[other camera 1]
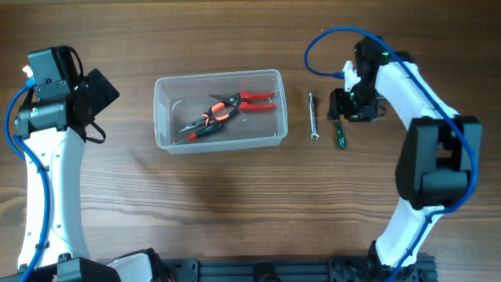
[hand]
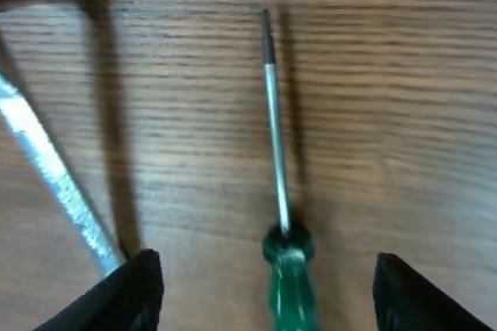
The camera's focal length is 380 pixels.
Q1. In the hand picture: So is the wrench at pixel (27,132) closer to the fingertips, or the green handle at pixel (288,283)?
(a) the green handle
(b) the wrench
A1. a

